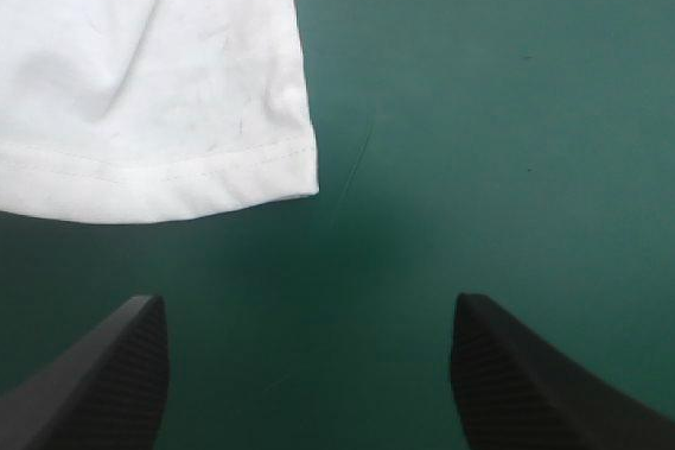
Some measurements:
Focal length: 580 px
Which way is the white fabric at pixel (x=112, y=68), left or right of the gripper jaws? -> left
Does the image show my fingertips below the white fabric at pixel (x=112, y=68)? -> yes
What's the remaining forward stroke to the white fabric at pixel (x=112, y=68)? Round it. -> 10cm
